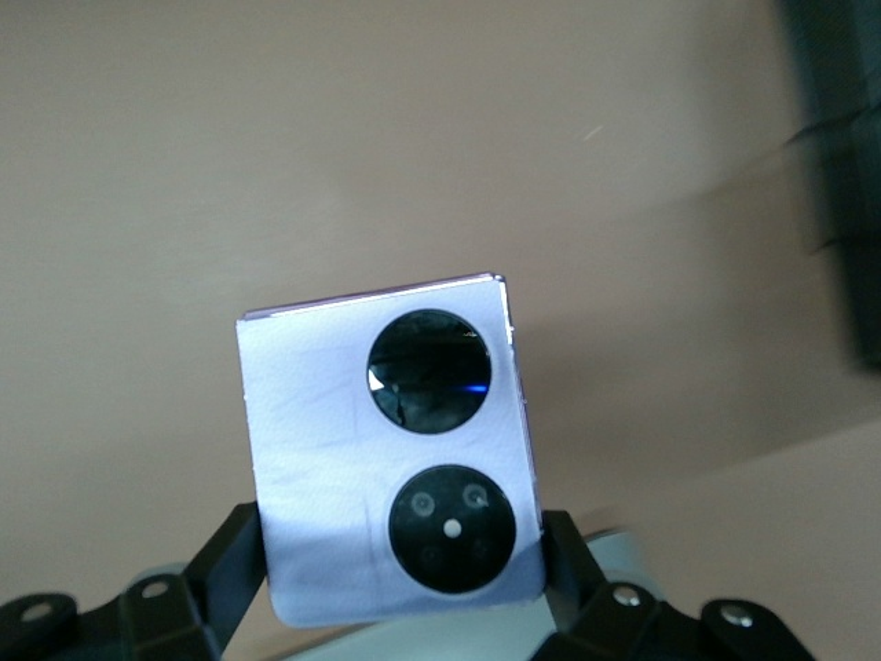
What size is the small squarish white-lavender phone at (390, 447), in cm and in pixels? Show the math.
Actual span ~ 8.5 cm
Edges: (369, 294), (413, 613)
Span in pixels = sqrt((413 - 369)**2 + (613 - 294)**2) = 322 px
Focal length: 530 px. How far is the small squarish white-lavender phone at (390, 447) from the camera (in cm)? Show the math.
Depth = focal length * actual span / span in pixels = 530 * 8.5 / 322 = 14.0 cm
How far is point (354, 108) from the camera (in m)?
0.383
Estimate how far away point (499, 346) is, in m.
0.137
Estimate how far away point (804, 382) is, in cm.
42.9
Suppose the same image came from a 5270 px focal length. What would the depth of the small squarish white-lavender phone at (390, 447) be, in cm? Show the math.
Depth = focal length * actual span / span in pixels = 5270 * 8.5 / 322 = 139.1 cm
